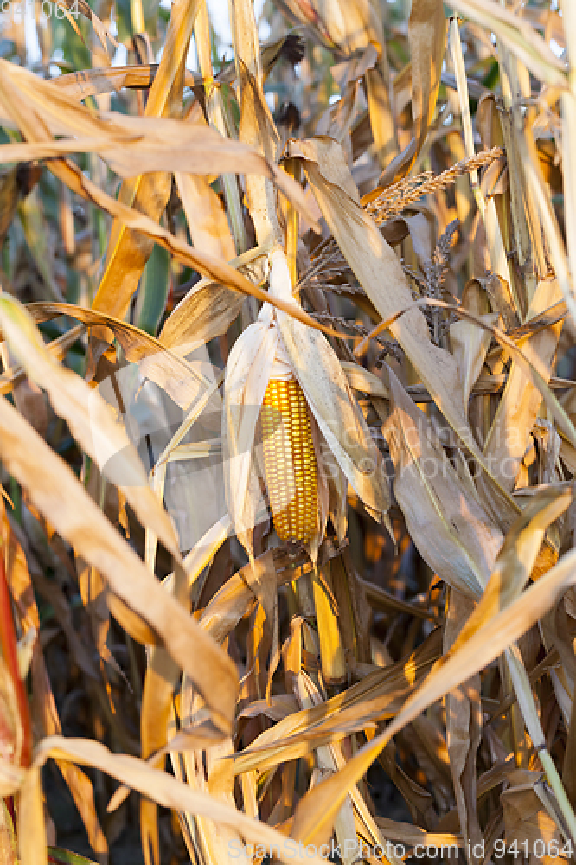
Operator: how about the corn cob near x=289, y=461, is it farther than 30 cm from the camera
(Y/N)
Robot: Y
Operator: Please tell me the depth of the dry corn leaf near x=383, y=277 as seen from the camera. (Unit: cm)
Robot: 71.9
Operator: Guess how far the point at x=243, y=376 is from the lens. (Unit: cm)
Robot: 70.2
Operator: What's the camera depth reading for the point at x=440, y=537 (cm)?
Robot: 69.9
